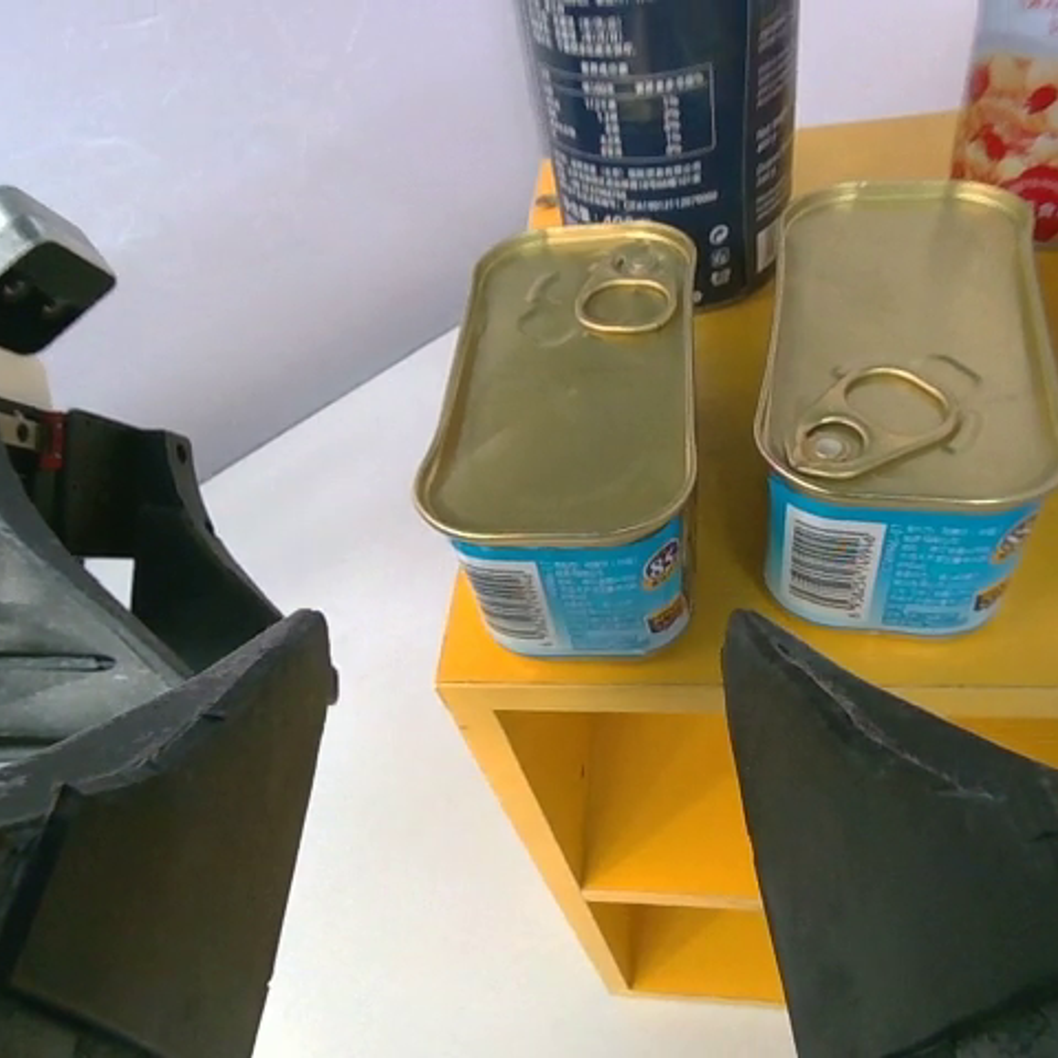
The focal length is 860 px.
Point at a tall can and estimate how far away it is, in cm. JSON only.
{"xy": [664, 98], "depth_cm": 21.6}
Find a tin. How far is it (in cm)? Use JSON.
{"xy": [913, 428], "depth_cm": 16.3}
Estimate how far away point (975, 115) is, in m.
0.250
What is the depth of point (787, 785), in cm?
11.2
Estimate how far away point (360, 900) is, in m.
0.523
